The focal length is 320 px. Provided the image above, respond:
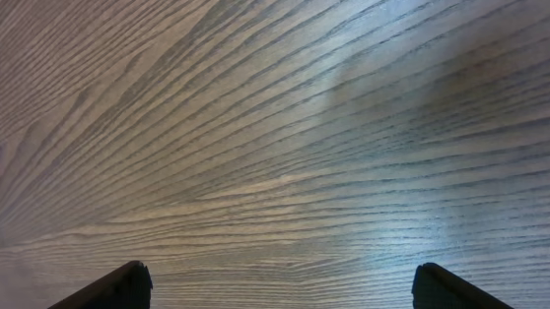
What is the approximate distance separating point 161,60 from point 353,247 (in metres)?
0.19

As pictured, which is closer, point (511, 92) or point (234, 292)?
point (511, 92)

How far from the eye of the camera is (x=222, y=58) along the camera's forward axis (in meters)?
0.21

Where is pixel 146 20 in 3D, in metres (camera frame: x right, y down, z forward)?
(-0.088, -0.093, 0.223)

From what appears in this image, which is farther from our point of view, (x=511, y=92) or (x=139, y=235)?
(x=139, y=235)

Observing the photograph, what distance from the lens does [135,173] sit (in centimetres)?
29.0

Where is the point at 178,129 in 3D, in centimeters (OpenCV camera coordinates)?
(-7.4, -1.9, 24.9)

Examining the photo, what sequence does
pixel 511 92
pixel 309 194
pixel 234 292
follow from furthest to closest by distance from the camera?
pixel 234 292 → pixel 309 194 → pixel 511 92

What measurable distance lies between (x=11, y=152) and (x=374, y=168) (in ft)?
1.30

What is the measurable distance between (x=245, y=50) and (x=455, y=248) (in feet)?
0.59

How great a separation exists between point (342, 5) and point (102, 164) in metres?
0.26

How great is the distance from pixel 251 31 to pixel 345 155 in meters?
0.10

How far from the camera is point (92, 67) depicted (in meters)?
0.26

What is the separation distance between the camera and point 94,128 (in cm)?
28.9

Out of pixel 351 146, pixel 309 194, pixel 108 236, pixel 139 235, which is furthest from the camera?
pixel 108 236

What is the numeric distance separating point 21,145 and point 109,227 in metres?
0.13

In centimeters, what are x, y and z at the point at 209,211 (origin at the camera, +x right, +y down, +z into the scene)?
(-5.5, 4.8, 26.9)

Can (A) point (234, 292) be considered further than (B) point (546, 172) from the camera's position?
Yes

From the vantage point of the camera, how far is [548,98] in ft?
0.49

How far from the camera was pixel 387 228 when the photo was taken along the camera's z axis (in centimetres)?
20.8

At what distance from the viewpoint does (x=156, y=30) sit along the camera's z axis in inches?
8.78

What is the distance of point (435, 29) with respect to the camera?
0.16m

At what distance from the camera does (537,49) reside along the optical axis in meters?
0.14
